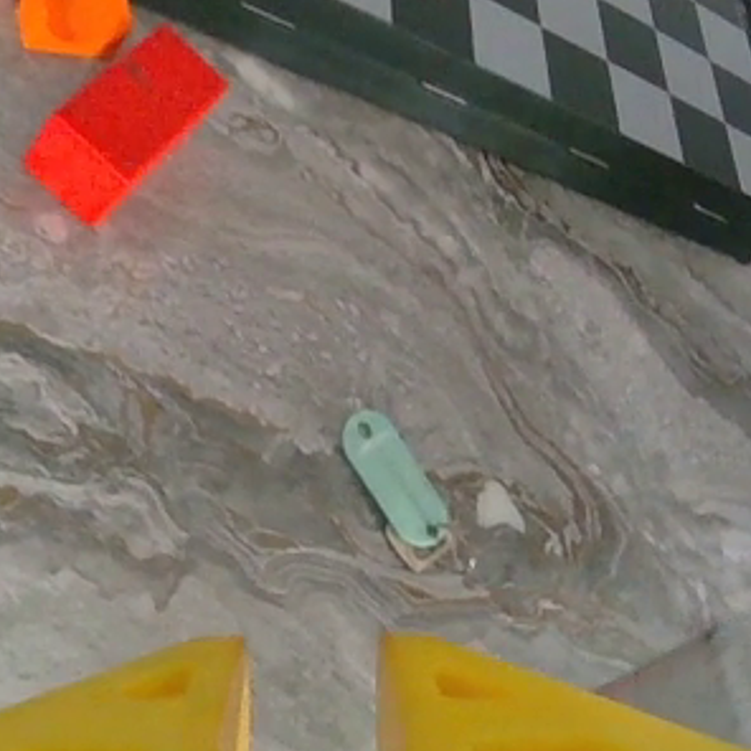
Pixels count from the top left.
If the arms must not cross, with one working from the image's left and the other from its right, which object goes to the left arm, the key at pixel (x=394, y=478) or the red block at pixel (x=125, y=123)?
the red block
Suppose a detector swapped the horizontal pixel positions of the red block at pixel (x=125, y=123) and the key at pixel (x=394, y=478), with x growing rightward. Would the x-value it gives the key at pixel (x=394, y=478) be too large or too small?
too small
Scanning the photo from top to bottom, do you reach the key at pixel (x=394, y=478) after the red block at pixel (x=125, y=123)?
yes
